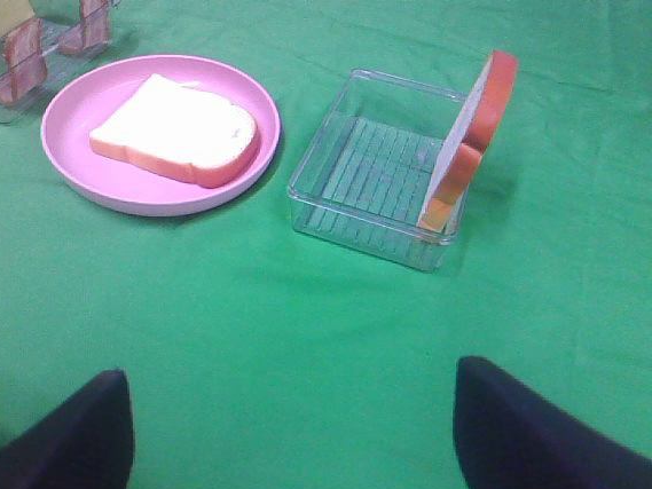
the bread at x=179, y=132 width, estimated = 13.2 centimeters
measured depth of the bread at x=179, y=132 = 50.0 centimeters
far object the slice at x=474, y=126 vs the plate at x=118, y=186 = the plate
